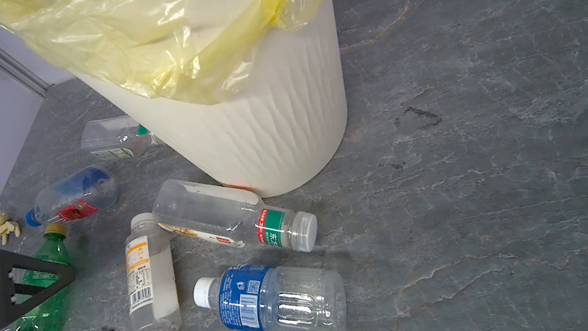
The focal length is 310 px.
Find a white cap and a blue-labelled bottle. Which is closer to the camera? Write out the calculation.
White cap: at (304, 229), depth ≈ 32.9 cm
Blue-labelled bottle: at (288, 302), depth ≈ 28.4 cm
Compare the depths: 28.4 < 32.9
Answer: blue-labelled bottle
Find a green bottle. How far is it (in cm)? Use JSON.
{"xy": [43, 321], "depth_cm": 45.0}
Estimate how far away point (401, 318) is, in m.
0.30
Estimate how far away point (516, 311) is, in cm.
26.6
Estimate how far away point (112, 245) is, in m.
0.50
